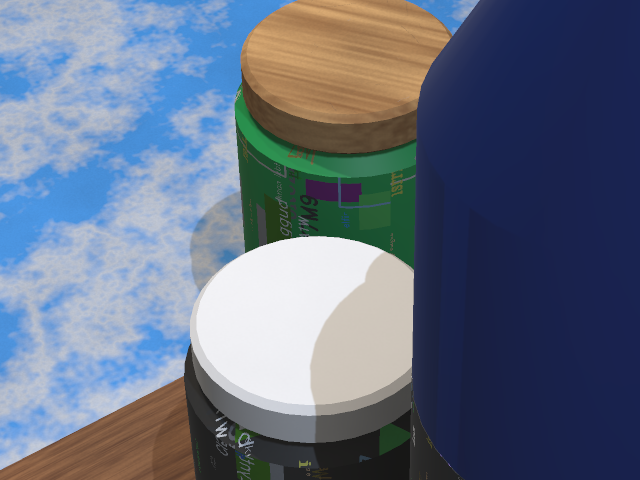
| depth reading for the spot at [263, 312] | 47.1 centimetres |
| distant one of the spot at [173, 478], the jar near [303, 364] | the spot at [173, 478] |
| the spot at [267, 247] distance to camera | 49.0 centimetres |
